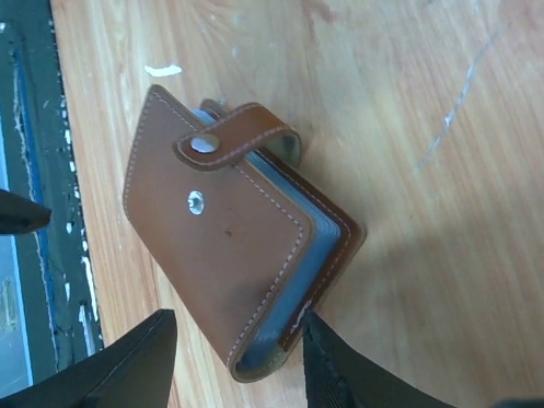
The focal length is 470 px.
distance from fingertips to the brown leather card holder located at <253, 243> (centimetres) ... 2.7
